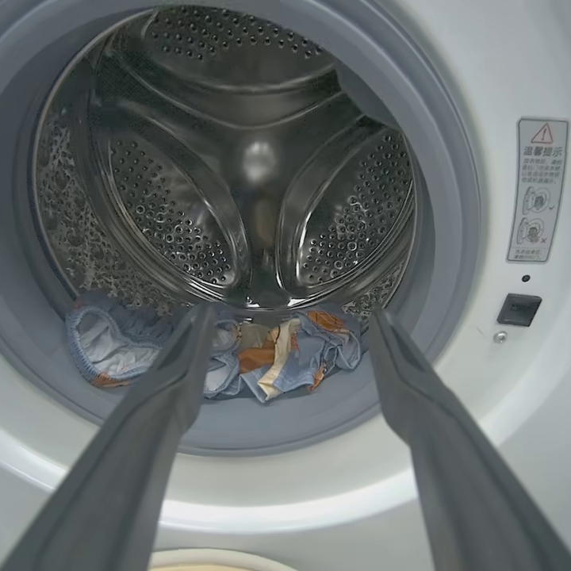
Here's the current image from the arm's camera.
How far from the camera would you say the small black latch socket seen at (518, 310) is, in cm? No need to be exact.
Somewhere near 25 centimetres.
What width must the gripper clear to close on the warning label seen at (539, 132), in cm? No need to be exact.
3 centimetres or so.
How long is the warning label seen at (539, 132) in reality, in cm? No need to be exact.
Probably 8 centimetres.
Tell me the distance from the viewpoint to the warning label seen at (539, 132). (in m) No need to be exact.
About 0.20 metres from the camera.
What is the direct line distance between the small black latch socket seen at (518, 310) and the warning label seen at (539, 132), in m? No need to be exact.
They're about 0.11 metres apart.
